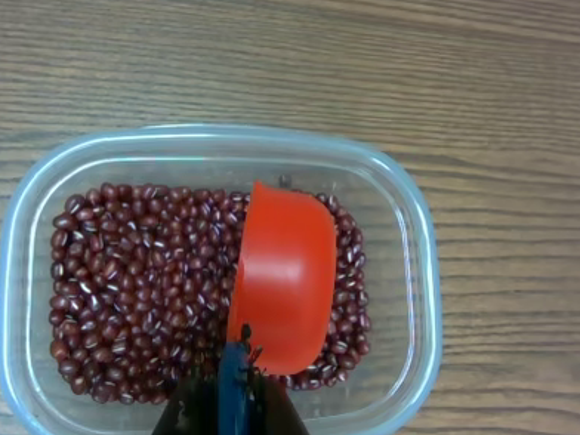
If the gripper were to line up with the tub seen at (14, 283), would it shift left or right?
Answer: left
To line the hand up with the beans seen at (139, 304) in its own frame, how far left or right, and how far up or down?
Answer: left 1.7 in, then down 1.4 in
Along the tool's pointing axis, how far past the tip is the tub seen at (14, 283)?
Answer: 2.5 in
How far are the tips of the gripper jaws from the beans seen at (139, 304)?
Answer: 4.0 in
